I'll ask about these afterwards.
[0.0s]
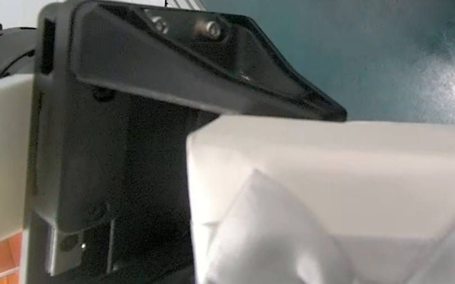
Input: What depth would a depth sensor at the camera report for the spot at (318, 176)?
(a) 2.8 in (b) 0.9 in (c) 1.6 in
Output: a
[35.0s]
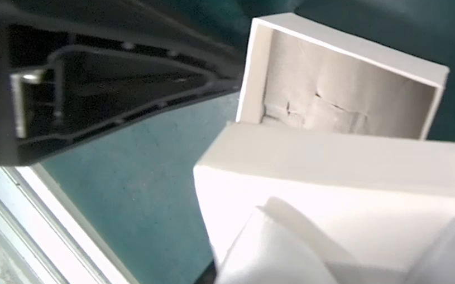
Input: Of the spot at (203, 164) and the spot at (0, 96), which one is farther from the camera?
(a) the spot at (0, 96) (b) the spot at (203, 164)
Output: a
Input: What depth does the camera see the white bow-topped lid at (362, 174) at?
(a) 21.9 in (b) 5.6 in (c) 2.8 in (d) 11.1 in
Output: c
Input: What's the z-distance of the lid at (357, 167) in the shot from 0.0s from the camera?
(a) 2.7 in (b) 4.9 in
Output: a
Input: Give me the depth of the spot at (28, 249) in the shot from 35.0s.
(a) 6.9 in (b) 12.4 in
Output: b
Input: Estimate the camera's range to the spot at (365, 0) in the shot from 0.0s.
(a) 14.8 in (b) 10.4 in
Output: b
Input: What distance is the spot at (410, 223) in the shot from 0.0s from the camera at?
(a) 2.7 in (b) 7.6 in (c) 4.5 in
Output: a
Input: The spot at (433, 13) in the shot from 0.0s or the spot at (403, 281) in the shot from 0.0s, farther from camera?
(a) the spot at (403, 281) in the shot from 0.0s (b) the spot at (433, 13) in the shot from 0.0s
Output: b
